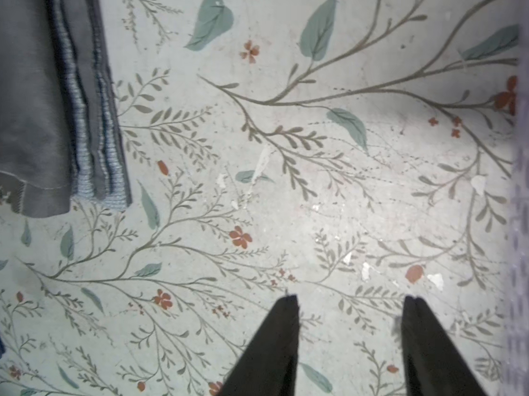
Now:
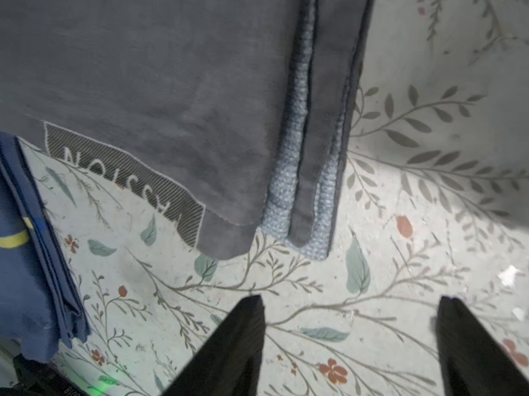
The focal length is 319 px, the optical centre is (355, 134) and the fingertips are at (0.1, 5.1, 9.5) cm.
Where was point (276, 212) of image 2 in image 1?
[81, 178]
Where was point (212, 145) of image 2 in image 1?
[27, 140]
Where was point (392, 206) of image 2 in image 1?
[153, 155]
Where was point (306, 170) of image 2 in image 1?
[93, 144]
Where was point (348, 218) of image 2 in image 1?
[134, 173]
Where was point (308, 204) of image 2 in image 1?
[99, 167]
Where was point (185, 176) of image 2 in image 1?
[13, 166]
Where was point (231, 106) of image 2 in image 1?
[28, 109]
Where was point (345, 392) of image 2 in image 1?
[174, 314]
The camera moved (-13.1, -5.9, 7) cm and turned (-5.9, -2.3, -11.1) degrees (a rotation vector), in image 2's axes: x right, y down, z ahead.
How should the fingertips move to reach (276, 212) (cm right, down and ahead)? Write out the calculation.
Match in image 1: (81, 178)
Lens distortion: small
Without the rotation = (81, 178) rotated by (5.9, 2.3, 11.1) degrees = (102, 94)
Disparity in x = 102 - 276 = -174 px
Pixels from centre = 102 - 355 = -253 px
Depth = (focal length * move right - pixels from centre * move ahead) / disparity = (319 * (-13.1) - (-253) * 7) / (-174) = (-4178.9 - (-1771)) / (-174) = -2407.9 / (-174) = 13.8 cm
Right of the camera ≈ -3.4 cm
Down from the camera ≈ 3.2 cm
Offset = (right, down, depth) - fingertips = (-3.4, 3.2, 13.8) - (0.1, 5.1, 9.5) = (-3.5, -1.9, 4.3) cm
Between the fingers? no
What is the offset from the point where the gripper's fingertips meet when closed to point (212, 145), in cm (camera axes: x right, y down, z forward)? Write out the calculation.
Match in image 1: (27, 140)
Lens distortion: small
Without the rotation = (27, 140) rotated by (5.9, 2.3, 11.1) degrees = (56, 47)
Disparity in x = 56 - 212 = -156 px
Pixels from centre = 56 - 355 = -299 px
Depth = (focal length * move right - pixels from centre * move ahead) / disparity = (319 * (-13.1) - (-299) * 7) / (-156) = (-4178.9 - (-2093)) / (-156) = -2085.9 / (-156) = 13.4 cm
Right of the camera = (x - centre x) * depth / focal length = (212 - 355) * 13.4 / 319 = -6.0 cm
Down from the camera = (y - centre y) * depth / focal length = (145 - 134) * 13.4 / 319 = 0.5 cm
Offset = (right, down, depth) - fingertips = (-6.0, 0.5, 13.4) - (0.1, 5.1, 9.5) = (-6.1, -4.6, 3.9) cm
Between the fingers? no
